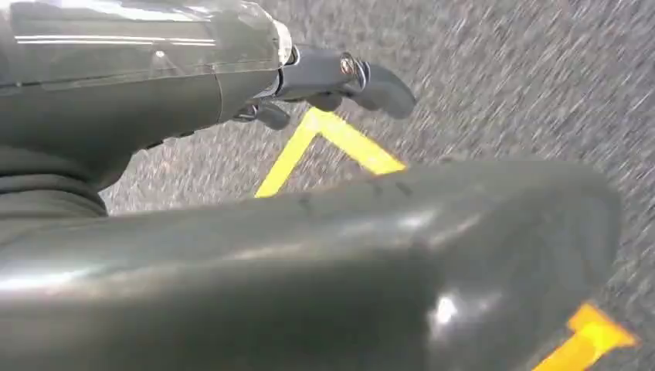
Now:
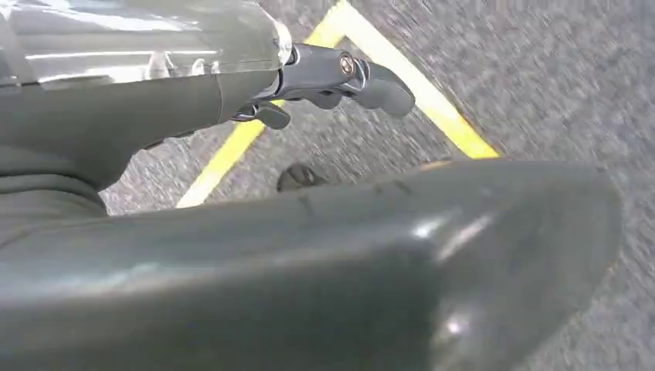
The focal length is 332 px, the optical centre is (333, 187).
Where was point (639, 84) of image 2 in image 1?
out of view
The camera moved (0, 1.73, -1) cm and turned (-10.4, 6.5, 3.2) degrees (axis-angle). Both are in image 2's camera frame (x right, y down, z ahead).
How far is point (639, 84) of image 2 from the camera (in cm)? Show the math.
In image 1: out of view, so can't triangulate
Depth by eye: about 47.6 cm
